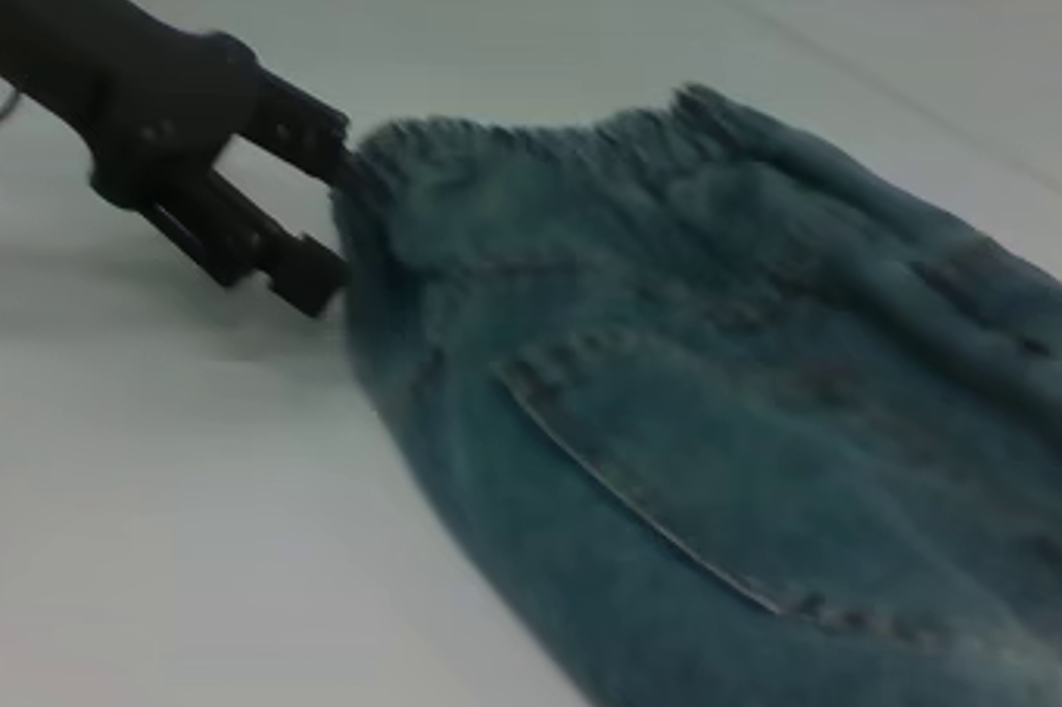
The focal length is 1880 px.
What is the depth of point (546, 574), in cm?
44.4
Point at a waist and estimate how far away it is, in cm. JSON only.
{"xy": [630, 141], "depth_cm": 61.8}
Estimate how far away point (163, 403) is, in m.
0.520
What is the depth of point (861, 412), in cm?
52.2
